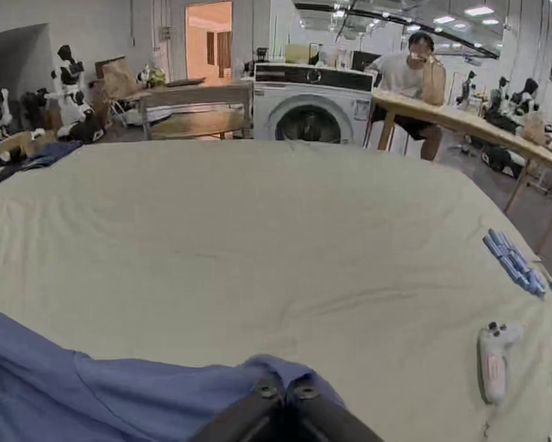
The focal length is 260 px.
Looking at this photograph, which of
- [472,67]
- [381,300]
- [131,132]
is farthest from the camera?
[472,67]

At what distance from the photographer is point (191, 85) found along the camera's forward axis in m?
1.430

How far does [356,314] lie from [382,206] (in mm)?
327

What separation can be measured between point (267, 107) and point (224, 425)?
1.391 metres

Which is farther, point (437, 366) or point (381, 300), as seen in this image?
point (381, 300)

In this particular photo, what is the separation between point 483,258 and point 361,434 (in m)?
0.569

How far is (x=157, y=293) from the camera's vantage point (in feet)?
1.137

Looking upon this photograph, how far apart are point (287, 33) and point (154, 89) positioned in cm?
598.9

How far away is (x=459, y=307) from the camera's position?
33.7 cm

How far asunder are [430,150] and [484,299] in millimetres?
1936

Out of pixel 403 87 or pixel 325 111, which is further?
pixel 403 87

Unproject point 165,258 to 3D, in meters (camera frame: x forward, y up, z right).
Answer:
(0.407, -0.058, -0.184)

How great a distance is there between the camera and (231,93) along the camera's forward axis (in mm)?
1423

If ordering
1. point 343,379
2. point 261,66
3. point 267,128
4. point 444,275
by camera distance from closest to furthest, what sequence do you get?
point 343,379 → point 444,275 → point 261,66 → point 267,128

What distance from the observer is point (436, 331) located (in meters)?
0.301

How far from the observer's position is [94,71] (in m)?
3.801

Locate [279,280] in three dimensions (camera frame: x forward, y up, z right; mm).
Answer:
(377, -87, 5)

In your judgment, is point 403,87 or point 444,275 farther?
point 403,87

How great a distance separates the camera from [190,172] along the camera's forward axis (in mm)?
703

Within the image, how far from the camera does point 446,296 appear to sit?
35.5 cm

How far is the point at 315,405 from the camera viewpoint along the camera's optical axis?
0.070 metres

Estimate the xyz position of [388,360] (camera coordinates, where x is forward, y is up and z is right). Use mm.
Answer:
(270, -166, 139)

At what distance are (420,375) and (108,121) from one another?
5.001 m
